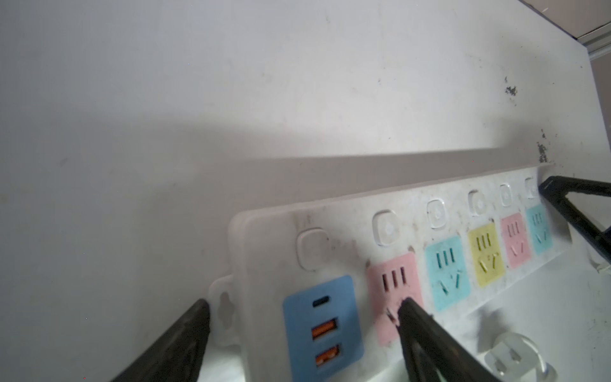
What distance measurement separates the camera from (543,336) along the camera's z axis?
0.215m

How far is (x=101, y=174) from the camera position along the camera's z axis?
0.089 metres

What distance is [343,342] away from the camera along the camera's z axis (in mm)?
85

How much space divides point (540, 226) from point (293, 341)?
0.221 m

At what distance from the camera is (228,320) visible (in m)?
0.099

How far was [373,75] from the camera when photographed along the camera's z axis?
6.33 inches

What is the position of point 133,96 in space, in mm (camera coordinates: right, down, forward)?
(-77, -37, 96)

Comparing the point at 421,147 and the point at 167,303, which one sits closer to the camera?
the point at 167,303

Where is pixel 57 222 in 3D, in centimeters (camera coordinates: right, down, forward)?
(-9.4, 1.3, 8.2)

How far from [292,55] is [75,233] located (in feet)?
0.438

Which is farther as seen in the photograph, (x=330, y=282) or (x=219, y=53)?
(x=219, y=53)

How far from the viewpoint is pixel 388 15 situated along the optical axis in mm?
178

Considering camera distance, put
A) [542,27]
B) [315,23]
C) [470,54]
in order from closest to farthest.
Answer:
[315,23] → [470,54] → [542,27]

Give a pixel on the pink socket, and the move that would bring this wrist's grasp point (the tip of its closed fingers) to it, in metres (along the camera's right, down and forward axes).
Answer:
(393, 281), offset (0.042, -0.010, 0.005)

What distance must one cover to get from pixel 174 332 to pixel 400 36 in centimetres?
23.3

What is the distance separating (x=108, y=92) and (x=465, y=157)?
0.838ft

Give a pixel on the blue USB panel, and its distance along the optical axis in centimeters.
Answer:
(322,327), 8.3 centimeters

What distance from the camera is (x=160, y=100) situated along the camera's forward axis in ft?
0.329

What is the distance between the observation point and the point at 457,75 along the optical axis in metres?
0.209
